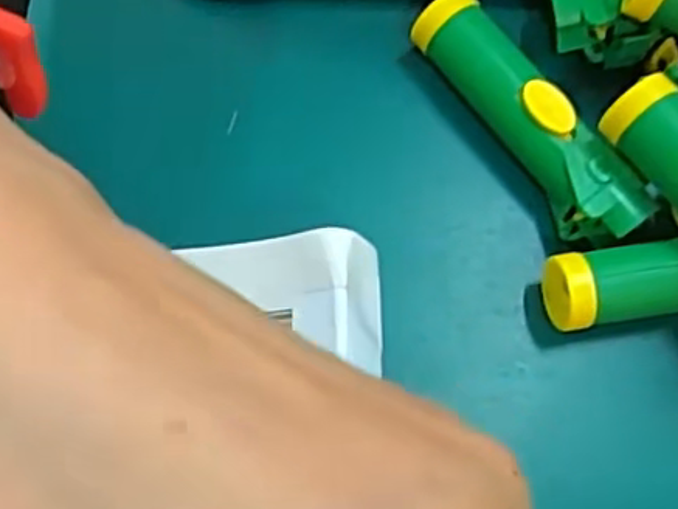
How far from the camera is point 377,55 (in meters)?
0.278

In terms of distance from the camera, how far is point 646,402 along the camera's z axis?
0.885 feet

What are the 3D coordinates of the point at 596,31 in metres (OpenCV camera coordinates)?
(0.070, -0.061, 0.268)

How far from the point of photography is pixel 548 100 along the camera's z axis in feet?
0.824

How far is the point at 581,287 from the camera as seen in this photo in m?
0.237

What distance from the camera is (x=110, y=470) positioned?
0.099 metres

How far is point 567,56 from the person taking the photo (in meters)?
0.275

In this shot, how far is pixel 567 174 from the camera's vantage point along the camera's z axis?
0.821ft

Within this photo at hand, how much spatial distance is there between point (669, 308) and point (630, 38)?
74 mm

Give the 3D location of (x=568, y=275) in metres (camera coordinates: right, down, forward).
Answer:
(0.057, 0.006, 0.237)

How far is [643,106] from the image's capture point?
0.238 meters

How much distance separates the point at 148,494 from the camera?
0.322 feet

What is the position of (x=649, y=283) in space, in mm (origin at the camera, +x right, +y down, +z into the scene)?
(77, 8, 240)
